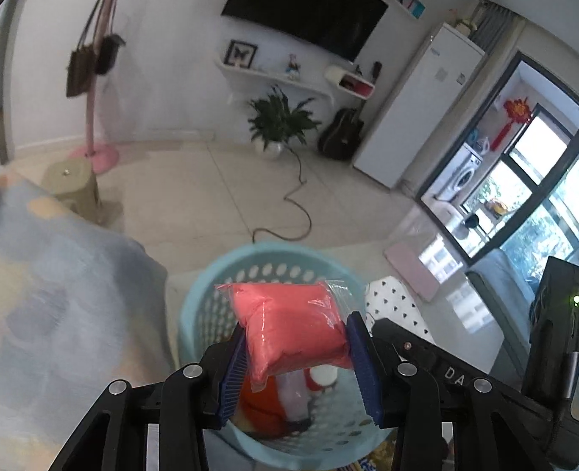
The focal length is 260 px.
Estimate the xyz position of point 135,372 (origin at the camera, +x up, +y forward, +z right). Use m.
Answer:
(-0.069, 0.104, -0.082)

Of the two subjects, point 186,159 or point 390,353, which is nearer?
point 390,353

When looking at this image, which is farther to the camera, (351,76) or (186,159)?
(351,76)

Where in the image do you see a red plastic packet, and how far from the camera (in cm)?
(288, 323), 10.9 cm

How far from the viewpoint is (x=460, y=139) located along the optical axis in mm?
1995

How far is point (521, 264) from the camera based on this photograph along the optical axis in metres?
2.14

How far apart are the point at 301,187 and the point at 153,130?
3.534 feet

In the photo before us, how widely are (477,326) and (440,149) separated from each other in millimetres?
1866

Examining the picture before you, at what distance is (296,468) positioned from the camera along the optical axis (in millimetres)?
140

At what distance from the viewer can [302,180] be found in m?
1.81

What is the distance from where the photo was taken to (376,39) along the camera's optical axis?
1.55m

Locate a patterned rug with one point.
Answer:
(46, 292)

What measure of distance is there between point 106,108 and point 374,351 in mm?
1757

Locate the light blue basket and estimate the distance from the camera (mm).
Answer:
(259, 252), 291 mm

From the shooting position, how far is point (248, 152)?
1.79 metres

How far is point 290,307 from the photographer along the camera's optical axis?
0.12 meters

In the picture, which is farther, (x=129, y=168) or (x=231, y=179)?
(x=231, y=179)

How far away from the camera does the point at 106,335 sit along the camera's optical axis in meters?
0.11

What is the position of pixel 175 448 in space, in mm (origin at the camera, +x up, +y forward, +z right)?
(-50, 42, -28)

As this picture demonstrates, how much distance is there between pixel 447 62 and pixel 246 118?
167.5 centimetres
